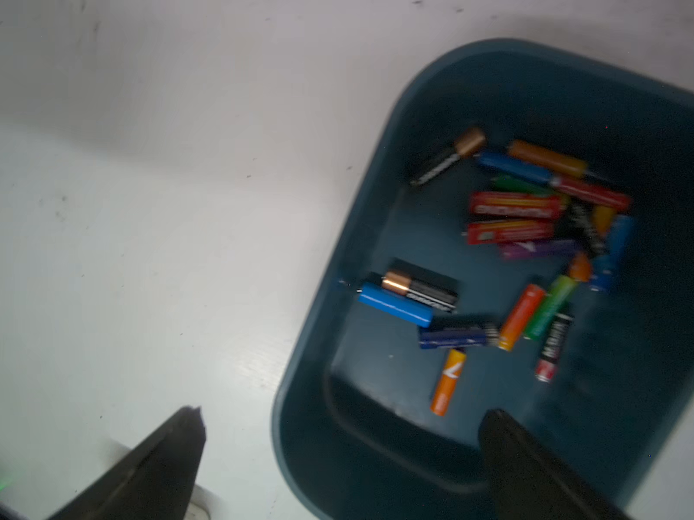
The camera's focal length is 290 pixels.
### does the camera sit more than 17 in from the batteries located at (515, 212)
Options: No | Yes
No

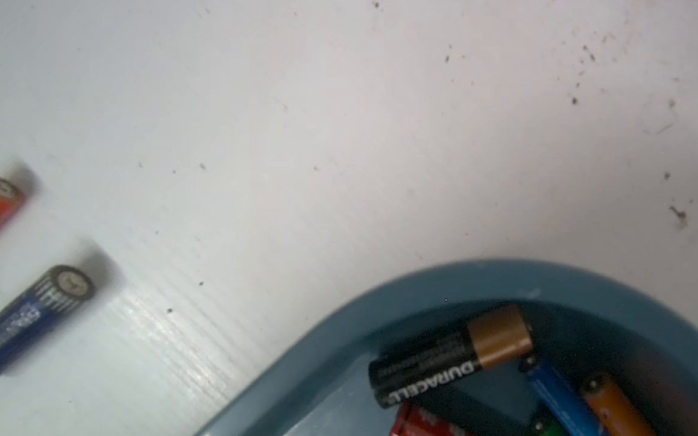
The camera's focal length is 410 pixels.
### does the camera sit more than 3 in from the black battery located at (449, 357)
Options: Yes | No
Yes

